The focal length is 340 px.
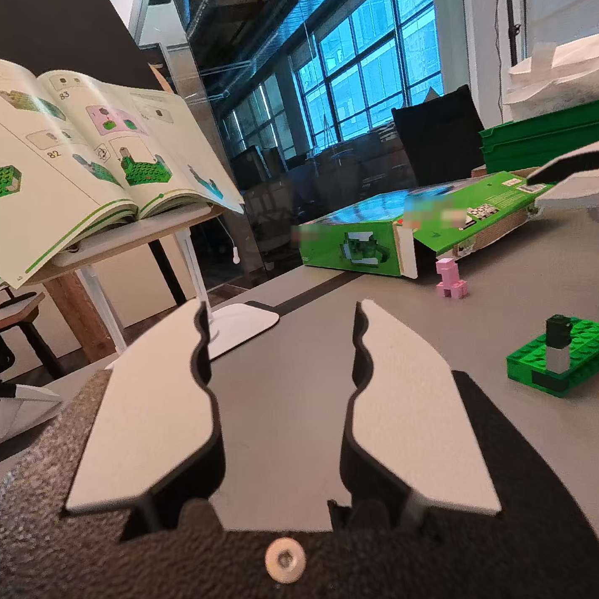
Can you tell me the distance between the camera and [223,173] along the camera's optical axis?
50.7 cm

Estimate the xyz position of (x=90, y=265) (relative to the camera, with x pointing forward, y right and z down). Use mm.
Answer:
(360, -229, -35)

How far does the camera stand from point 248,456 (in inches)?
8.87

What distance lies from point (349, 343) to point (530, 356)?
0.497 feet

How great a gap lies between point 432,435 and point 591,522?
0.128 m

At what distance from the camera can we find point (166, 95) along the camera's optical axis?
48.6 centimetres

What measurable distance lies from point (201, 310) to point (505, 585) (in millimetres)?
100

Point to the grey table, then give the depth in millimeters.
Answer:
[285, 424], 246 millimeters

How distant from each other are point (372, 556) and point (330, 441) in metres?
0.180

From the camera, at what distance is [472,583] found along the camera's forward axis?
4.5 cm

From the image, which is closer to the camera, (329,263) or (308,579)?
(308,579)

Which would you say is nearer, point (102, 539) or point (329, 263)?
point (102, 539)

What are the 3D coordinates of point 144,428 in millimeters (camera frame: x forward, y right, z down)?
(70, -34, 29)

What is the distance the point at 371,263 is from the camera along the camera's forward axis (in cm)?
49.5

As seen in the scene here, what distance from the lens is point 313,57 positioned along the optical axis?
4939 millimetres

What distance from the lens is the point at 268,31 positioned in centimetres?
461.1

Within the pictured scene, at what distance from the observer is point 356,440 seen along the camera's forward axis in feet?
0.230
